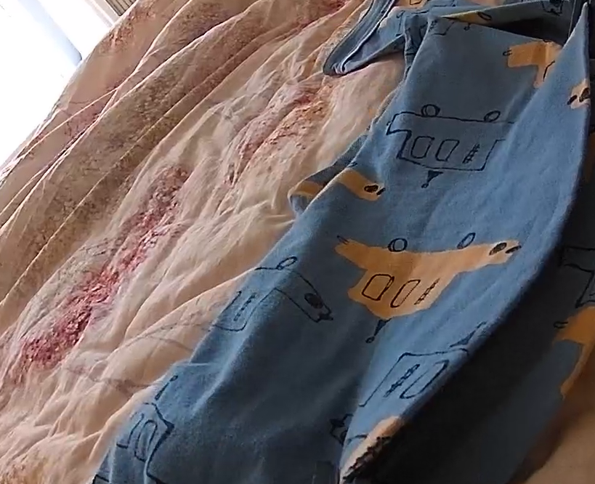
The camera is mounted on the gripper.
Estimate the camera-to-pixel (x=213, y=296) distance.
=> About 0.329 m
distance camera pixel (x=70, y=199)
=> About 0.657 m
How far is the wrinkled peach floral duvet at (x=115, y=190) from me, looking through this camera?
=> About 0.622 m
